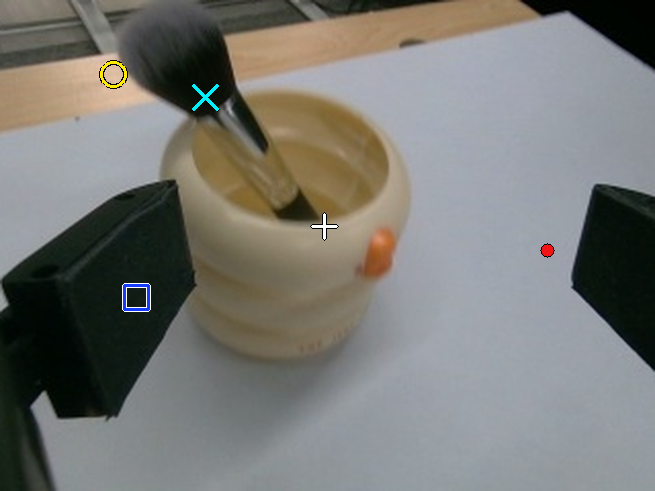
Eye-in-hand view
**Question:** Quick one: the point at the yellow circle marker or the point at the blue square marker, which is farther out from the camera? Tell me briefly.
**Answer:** I think the point at the yellow circle marker.

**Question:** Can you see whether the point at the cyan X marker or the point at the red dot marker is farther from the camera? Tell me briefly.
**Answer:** The point at the red dot marker sits farther back.

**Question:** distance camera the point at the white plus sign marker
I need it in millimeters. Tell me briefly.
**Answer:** It's 157 millimeters away.

